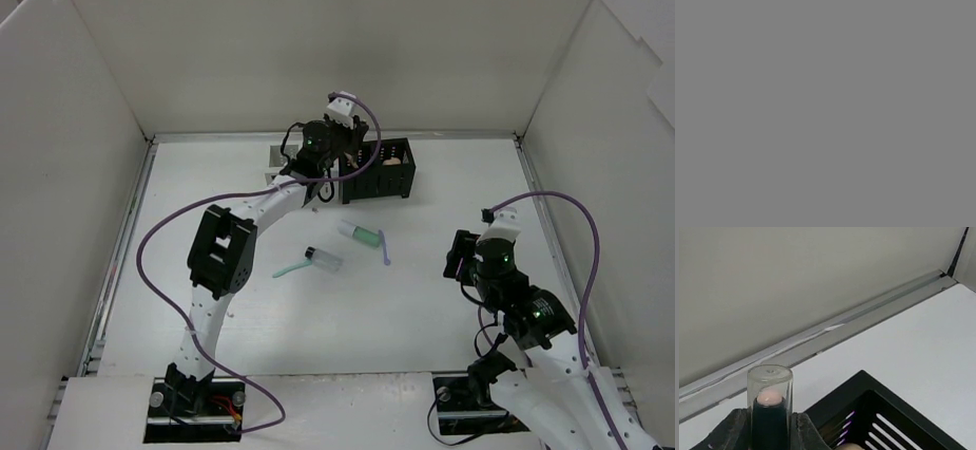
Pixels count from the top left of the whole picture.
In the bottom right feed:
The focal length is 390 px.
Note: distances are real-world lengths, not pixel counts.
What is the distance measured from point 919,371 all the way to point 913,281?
0.674ft

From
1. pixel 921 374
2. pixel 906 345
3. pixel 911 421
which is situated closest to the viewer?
pixel 911 421

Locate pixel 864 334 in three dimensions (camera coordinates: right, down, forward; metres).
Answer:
(0.048, -0.003, 0.518)

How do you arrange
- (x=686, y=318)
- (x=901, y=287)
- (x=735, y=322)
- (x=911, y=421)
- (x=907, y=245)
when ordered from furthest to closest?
(x=901, y=287)
(x=907, y=245)
(x=735, y=322)
(x=686, y=318)
(x=911, y=421)

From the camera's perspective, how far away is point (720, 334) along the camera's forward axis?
0.42m

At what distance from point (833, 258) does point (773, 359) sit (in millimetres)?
143

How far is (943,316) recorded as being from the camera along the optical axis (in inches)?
22.53

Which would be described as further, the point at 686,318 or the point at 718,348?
the point at 718,348

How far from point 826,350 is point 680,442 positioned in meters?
0.21

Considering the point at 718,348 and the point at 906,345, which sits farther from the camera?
the point at 906,345

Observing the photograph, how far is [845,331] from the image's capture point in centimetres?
52.9

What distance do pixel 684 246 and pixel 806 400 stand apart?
0.20m

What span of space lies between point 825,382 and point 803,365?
1.38 inches

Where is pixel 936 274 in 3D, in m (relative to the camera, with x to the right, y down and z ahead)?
(0.178, -0.104, 0.676)

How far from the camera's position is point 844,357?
48.2cm

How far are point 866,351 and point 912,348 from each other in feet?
0.20

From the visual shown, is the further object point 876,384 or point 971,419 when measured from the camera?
point 971,419

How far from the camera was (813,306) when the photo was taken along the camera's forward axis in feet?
1.68

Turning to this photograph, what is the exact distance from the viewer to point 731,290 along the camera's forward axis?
0.40m

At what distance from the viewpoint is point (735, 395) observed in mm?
425

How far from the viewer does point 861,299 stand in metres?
0.58

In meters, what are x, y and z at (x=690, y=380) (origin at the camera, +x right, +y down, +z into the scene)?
(-0.159, 0.048, 0.432)

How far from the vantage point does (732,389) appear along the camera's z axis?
430 millimetres
